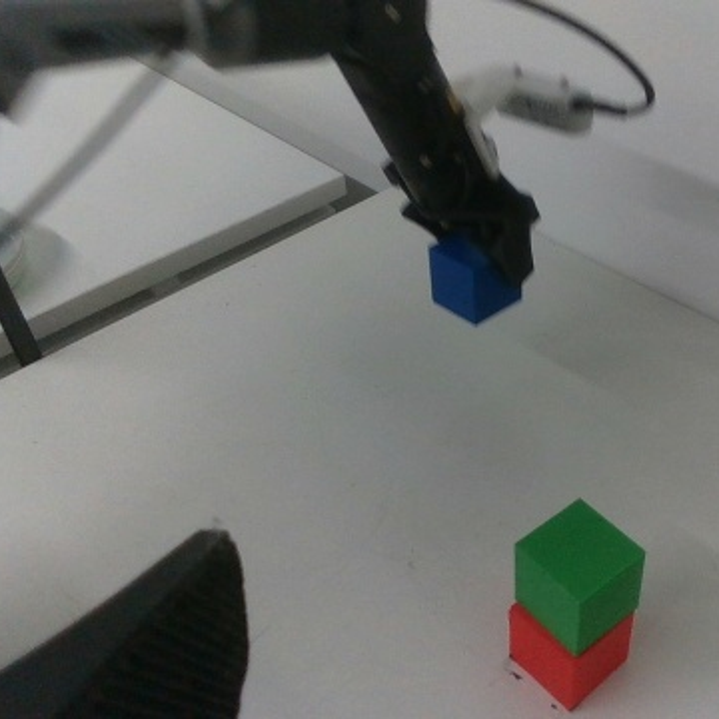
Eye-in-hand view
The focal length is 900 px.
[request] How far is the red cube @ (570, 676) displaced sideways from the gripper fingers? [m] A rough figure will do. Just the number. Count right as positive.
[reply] 0.05
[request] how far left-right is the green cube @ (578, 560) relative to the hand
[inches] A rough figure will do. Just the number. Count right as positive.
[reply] 2
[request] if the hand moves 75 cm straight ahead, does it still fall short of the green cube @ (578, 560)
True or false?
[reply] false
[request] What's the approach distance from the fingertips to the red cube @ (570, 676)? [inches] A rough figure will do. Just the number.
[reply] 12
